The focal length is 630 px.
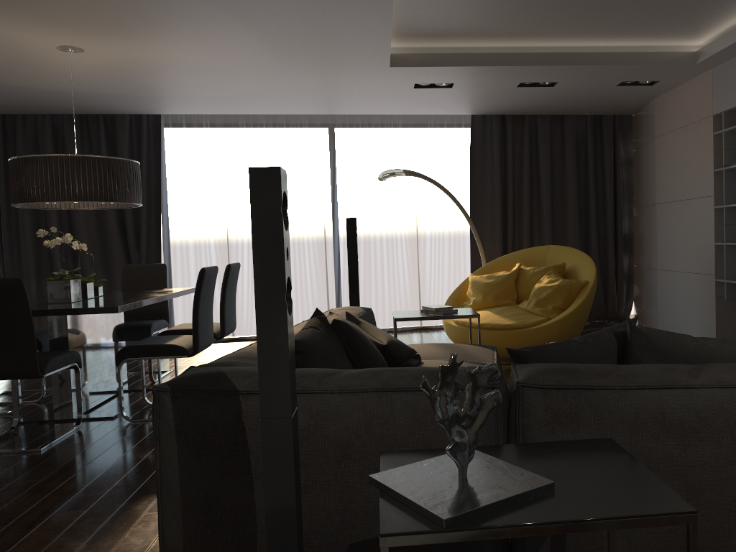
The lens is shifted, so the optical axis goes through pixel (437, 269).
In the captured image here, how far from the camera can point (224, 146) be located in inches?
283

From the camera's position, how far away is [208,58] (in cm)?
472

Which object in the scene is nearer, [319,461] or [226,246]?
[319,461]

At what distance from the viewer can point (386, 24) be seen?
13.5 feet

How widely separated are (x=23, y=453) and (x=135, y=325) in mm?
1779

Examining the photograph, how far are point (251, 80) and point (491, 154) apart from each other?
3001mm

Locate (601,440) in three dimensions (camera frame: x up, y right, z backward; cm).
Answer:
(-44, 42, -162)

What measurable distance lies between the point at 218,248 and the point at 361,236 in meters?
1.63

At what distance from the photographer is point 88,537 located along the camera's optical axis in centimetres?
242

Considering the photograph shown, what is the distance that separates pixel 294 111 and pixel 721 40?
4140mm

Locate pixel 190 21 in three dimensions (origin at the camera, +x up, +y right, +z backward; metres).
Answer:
(1.55, -1.54, -3.94)

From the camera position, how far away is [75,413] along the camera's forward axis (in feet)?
13.5

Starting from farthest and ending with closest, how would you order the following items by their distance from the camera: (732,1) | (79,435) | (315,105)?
(315,105)
(732,1)
(79,435)

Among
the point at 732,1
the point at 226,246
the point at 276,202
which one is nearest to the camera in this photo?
the point at 276,202

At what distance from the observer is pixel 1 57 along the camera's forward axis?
452 centimetres

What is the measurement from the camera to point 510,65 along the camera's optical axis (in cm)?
520

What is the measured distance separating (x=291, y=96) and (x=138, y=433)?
3486 millimetres

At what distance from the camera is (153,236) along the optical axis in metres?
6.98

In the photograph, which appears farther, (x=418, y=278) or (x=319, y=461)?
(x=418, y=278)

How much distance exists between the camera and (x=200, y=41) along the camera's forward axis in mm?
4322

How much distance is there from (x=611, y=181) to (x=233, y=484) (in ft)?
21.6

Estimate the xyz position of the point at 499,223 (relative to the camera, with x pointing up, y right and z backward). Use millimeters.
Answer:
(535, 720, -7384)

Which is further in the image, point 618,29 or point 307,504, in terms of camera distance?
point 618,29
